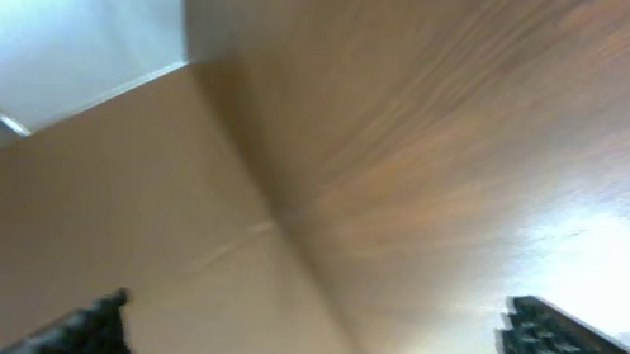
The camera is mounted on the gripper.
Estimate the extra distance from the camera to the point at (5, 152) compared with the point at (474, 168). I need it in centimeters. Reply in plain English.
About 47.1 cm.

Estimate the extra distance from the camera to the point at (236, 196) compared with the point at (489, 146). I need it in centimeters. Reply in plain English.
About 57.7 cm.

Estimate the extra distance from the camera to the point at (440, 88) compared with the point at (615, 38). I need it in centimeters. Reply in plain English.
About 10.5 cm.

